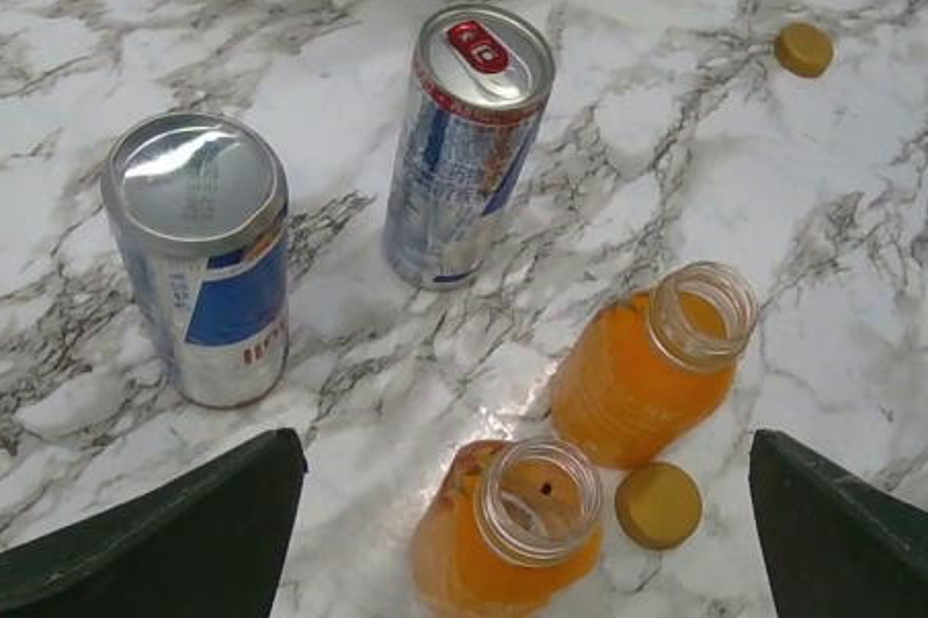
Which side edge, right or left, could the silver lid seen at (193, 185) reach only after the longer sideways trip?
right

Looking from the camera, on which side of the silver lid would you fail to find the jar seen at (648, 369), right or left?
left

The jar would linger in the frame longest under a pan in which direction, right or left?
right

